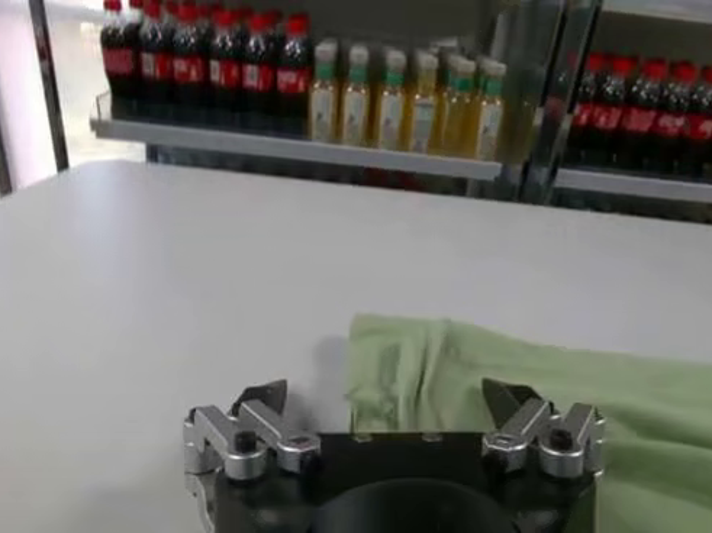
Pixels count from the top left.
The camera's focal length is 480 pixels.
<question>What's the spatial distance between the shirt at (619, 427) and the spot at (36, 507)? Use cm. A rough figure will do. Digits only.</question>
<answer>25</answer>
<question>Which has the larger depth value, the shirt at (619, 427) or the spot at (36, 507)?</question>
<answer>shirt at (619, 427)</answer>
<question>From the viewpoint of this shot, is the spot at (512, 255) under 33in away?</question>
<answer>yep</answer>
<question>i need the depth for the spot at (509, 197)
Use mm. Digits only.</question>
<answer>1037</answer>
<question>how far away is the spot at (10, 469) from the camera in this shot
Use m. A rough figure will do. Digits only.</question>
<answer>0.18</answer>
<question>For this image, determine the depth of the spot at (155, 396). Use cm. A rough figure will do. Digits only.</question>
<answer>22</answer>
